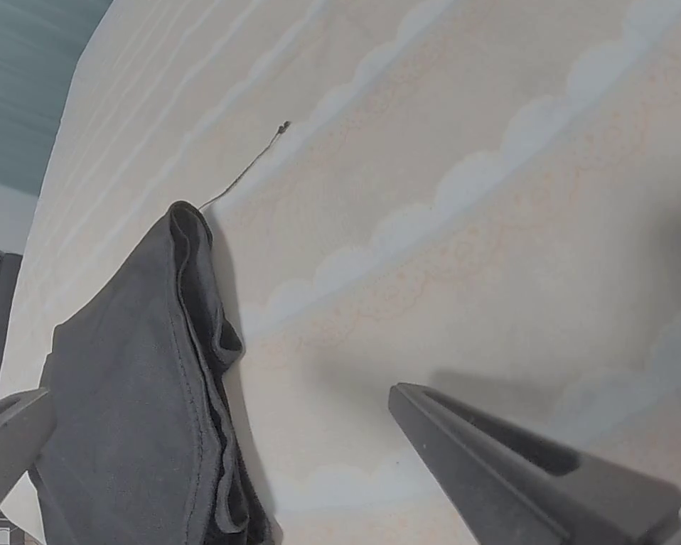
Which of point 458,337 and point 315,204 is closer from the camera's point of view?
point 458,337

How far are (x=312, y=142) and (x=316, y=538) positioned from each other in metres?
0.167

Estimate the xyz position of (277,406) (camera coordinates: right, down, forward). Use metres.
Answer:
(-0.024, 0.056, 0.152)

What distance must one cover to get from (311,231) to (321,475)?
3.85 inches

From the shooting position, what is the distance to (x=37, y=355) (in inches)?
15.56

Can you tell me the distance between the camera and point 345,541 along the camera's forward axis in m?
0.120

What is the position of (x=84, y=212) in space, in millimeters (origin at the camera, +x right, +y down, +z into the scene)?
(-319, -70, 385)

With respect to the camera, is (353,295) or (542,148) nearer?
(542,148)

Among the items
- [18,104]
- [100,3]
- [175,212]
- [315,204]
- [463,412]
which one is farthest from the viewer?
[18,104]

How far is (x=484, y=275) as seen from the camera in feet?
0.388

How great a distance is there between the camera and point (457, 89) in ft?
0.436

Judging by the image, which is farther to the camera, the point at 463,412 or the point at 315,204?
the point at 315,204

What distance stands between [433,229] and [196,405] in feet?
0.405

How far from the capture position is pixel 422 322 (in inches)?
5.00

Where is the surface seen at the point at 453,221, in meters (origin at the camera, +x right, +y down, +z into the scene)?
(0.038, -0.016, 0.127)

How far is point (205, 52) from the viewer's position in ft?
0.882

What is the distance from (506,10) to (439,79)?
39 millimetres

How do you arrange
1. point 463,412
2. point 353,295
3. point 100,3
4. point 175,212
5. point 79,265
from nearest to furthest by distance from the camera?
point 463,412
point 353,295
point 175,212
point 79,265
point 100,3

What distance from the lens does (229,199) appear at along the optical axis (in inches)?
8.00

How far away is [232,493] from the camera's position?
0.455ft

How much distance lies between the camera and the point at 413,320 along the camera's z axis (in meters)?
0.129

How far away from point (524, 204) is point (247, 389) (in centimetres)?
13.2

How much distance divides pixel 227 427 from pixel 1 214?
2477 millimetres
